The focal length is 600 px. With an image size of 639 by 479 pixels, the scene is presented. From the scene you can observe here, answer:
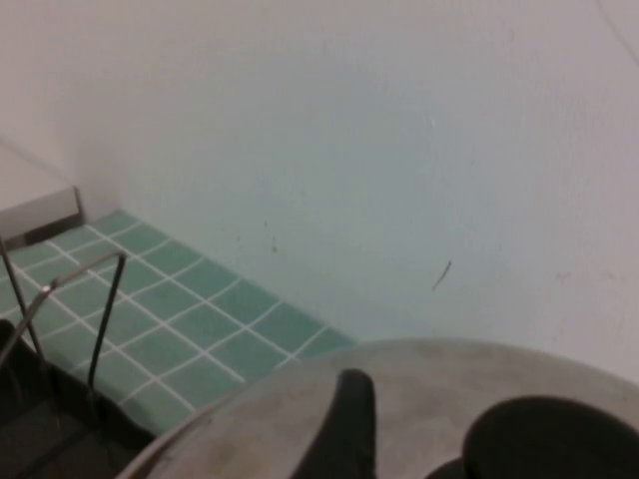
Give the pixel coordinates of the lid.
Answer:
(419,383)

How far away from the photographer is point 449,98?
34.9 centimetres

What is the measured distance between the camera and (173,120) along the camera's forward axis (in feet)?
1.692

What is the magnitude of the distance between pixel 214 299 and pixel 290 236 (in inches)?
3.20

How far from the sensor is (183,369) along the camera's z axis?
1.410 feet

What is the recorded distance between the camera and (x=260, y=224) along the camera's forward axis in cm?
51.4

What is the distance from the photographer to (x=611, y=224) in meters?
0.321

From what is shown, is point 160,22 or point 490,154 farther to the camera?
point 160,22

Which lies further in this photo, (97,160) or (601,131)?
(97,160)

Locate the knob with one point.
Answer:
[549, 439]

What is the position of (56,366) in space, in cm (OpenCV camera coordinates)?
(-17.6, 7.7, 41.3)

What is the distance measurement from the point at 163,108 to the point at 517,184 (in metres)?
0.311

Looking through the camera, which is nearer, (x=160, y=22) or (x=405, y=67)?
(x=405, y=67)

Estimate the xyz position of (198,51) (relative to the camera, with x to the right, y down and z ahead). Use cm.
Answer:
(-8.9, -15.0, 45.3)

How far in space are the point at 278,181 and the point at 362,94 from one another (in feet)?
0.372

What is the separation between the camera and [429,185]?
1.266ft

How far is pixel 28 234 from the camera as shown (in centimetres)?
60.4

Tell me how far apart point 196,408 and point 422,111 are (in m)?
0.238

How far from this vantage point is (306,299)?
0.512 metres
